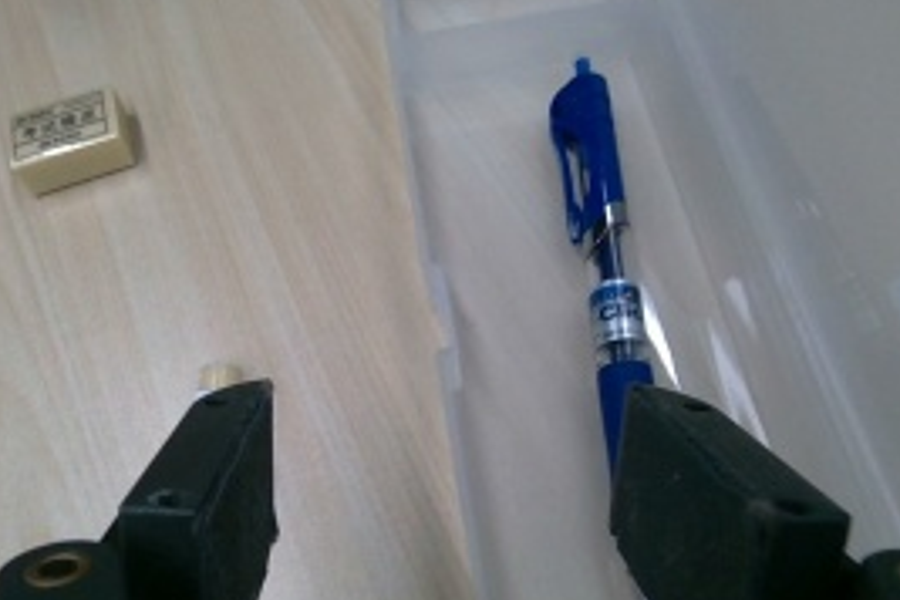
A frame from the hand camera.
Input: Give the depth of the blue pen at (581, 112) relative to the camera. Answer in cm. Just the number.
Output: 18.9
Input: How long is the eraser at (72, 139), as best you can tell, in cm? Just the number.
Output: 3.4
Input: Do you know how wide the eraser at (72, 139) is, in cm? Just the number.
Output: 2.4
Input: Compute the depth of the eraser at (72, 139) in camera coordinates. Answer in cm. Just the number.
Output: 20.4
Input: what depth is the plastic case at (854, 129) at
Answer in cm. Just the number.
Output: 19.1
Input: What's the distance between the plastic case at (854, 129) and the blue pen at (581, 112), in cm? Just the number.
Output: 7.3
